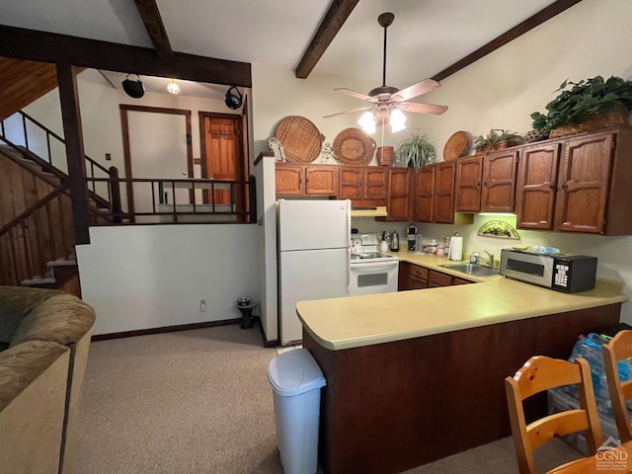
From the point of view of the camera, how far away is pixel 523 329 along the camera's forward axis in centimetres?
175

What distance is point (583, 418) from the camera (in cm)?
101

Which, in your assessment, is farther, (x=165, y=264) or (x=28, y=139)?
(x=28, y=139)

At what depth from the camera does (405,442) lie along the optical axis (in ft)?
5.15

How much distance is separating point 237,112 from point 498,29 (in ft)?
12.8

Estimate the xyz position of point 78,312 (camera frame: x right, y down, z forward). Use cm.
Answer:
(-127, 41, 153)

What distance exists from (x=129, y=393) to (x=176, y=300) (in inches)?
49.7

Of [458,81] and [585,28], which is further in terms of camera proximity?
[458,81]

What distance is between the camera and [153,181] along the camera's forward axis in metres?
3.35

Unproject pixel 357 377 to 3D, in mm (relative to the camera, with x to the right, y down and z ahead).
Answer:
(208, 698, 1409)

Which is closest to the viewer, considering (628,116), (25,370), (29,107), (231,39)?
(25,370)

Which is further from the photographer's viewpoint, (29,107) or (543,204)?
(29,107)

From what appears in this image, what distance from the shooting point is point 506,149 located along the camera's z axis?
2588 millimetres

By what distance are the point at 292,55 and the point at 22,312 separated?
329 centimetres

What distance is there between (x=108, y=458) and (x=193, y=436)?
477 millimetres

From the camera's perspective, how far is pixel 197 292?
3535 millimetres

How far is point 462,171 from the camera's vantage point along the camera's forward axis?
3082 millimetres

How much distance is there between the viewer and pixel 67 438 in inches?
56.2

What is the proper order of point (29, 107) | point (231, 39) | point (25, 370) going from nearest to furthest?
1. point (25, 370)
2. point (231, 39)
3. point (29, 107)

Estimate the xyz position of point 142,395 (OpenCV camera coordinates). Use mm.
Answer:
(-1405, 1284, 2303)

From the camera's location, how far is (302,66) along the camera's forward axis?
10.8 feet

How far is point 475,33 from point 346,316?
10.1 ft

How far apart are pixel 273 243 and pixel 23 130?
14.5ft
